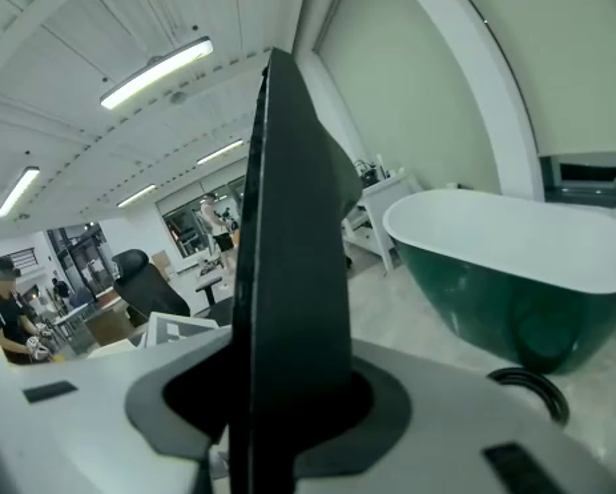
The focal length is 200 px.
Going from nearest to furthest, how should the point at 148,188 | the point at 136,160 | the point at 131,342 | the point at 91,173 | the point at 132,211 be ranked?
the point at 131,342 → the point at 91,173 → the point at 136,160 → the point at 148,188 → the point at 132,211

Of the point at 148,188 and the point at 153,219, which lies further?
the point at 153,219

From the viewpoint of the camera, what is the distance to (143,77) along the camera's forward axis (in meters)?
1.000

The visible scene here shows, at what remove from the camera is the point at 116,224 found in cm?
413.6

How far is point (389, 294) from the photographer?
1567mm

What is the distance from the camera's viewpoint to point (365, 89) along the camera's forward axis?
66.74 inches

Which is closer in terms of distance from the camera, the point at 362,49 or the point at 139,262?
the point at 139,262

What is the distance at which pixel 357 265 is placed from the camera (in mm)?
2197

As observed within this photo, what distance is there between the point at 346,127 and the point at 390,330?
217.9 centimetres

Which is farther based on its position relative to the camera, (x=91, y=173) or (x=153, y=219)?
(x=153, y=219)

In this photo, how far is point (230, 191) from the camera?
16.095 ft

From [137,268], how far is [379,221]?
6.205ft

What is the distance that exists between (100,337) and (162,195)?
4.222m

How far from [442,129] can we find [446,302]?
1.220 metres

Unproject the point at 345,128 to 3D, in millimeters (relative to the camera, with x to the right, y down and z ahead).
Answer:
(488, -1408, 2190)

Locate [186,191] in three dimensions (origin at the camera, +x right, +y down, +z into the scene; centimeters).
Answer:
(-323.1, -148.3, 462.5)

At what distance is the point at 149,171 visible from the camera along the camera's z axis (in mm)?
3453

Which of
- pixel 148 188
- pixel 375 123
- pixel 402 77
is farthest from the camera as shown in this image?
pixel 148 188

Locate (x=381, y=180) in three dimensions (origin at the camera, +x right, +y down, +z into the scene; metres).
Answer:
(0.678, -0.590, 1.749)

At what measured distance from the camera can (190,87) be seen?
1797mm

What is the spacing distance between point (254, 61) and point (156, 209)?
4.590 metres

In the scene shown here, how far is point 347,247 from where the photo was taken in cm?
276.6

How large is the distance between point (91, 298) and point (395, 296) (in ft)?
20.623
